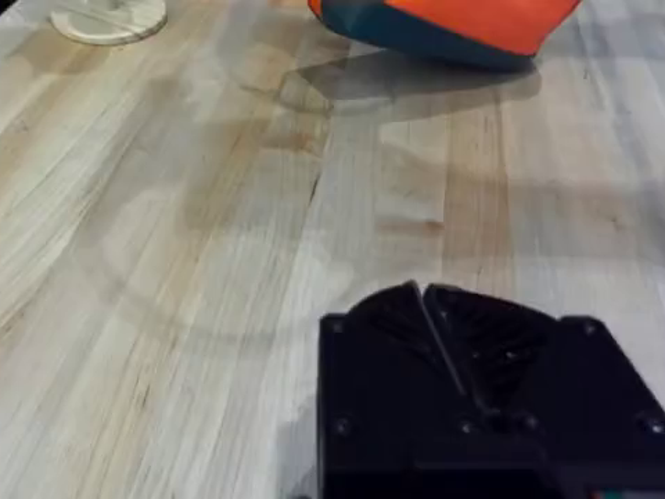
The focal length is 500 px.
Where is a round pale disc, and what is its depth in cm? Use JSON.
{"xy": [94, 25], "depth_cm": 44.1}
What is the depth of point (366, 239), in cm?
32.6
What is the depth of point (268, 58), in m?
0.444
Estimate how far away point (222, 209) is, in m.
0.332
